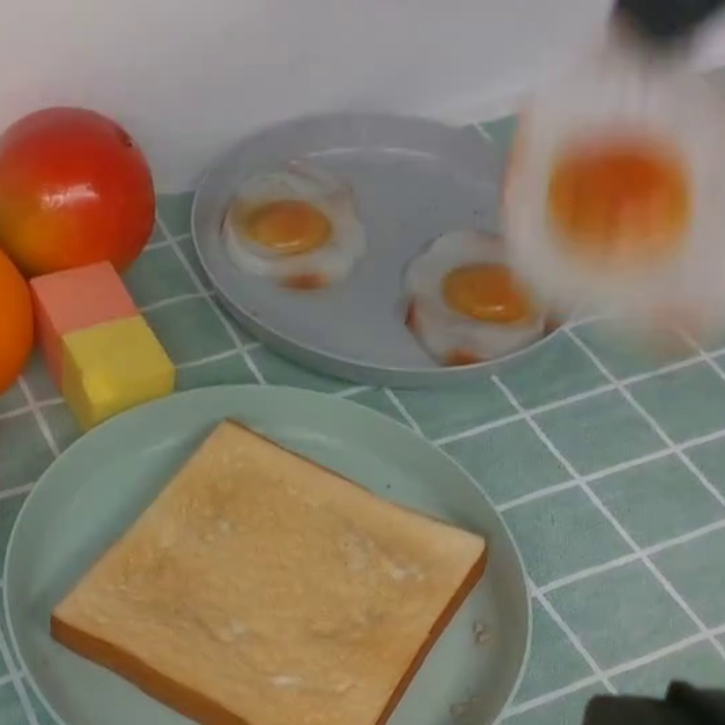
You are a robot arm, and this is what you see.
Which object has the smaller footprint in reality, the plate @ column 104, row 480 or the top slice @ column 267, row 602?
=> The top slice
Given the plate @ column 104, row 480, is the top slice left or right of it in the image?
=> Right
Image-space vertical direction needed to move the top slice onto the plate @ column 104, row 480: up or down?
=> Up
